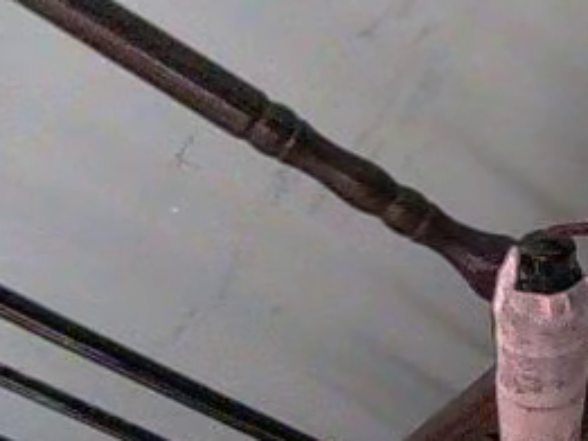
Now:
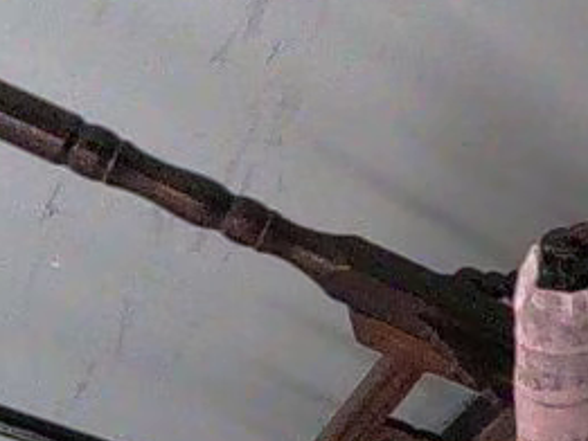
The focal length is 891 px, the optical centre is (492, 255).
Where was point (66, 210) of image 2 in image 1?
[196, 161]
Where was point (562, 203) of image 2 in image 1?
out of view
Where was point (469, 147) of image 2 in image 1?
out of view
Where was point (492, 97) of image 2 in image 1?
out of view
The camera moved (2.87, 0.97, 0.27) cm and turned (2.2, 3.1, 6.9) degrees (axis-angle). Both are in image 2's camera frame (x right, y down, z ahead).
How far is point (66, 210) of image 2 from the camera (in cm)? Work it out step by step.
In image 1: (196, 161)
Lens distortion: small
Without the rotation = (196, 161) rotated by (-2.2, -3.1, -6.9) degrees = (135, 234)
Parallax in x = 135 − 66 = 69 px
Pixels from centre = 135 − 492 = -357 px
Depth = (focal length × move right − pixels from centre × move ahead) ÷ parallax = (891 × 2.87 − (-357) × 0.27) ÷ 69 = (2557.17 − (-96.39)) ÷ 69 = 2653.56 ÷ 69 = 38.5 cm
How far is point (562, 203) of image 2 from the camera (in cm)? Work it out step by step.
In image 1: out of view, so can't triangulate
Depth ≈ 37.6 cm
